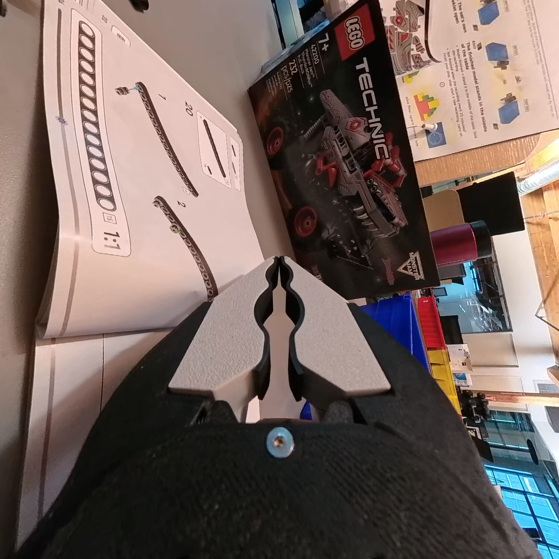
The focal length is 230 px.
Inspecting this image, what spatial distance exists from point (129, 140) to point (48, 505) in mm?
169

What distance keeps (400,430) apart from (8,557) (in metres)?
0.130

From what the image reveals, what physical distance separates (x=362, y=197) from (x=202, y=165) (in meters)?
0.153

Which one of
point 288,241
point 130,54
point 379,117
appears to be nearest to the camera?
point 130,54

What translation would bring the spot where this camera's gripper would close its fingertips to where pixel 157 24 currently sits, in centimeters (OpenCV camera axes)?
(-9.0, -17.4, 2.1)

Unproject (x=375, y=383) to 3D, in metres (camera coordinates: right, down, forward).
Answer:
(0.027, 0.029, 0.065)

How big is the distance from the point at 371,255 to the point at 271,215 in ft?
0.378

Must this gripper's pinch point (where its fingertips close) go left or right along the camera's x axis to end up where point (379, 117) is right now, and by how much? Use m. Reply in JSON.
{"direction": "right", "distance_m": 0.091}

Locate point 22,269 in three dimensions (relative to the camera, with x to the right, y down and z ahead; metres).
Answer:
(-0.099, -0.004, 0.091)

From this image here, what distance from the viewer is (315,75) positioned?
0.230 meters

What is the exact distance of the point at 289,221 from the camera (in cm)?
28.1

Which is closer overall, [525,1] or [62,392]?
[62,392]

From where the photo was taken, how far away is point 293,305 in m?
0.104

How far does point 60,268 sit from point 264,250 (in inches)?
6.60

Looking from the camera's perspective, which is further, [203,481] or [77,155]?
[77,155]

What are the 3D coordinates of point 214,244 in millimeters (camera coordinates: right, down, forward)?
(-43, -23, 155)

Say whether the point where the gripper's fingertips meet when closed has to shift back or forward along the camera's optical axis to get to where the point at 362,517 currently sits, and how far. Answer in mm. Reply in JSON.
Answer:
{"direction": "back", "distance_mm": 112}

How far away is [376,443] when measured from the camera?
0.049m

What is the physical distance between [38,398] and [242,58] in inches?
14.04

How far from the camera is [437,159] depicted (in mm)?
317

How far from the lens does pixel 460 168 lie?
12.39 inches

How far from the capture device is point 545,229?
4808mm

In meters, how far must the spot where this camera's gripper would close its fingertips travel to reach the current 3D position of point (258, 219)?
0.099

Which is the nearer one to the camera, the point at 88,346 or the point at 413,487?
the point at 413,487

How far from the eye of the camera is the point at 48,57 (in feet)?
0.361

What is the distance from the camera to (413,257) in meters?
0.228

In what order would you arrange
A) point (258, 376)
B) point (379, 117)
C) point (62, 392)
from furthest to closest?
point (379, 117), point (62, 392), point (258, 376)
